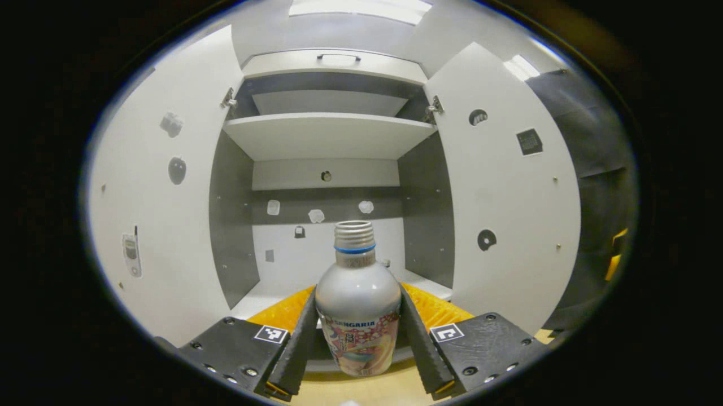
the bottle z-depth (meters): 0.09
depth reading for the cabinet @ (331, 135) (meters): 0.39
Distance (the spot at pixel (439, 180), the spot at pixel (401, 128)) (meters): 0.16
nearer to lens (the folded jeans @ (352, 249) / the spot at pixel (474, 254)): Not visible.
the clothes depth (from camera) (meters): Not in this picture.
